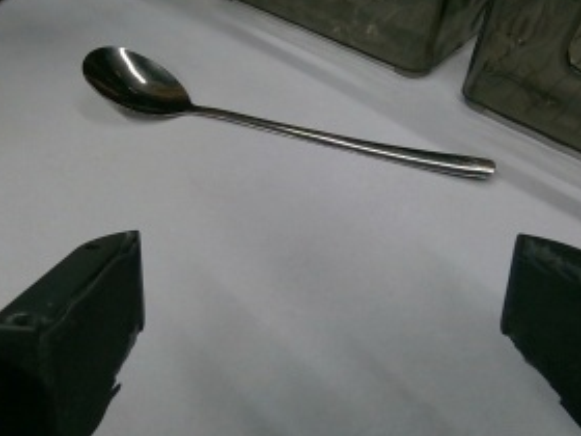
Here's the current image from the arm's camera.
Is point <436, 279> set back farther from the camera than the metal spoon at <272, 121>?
no
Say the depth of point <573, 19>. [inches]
The depth is 6 inches.
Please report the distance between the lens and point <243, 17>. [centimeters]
The depth is 26 centimeters.
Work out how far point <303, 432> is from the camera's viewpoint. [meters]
Looks like 0.12 meters.
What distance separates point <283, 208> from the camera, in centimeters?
Roughly 17 centimeters from the viewpoint.
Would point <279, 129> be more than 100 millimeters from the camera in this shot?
yes
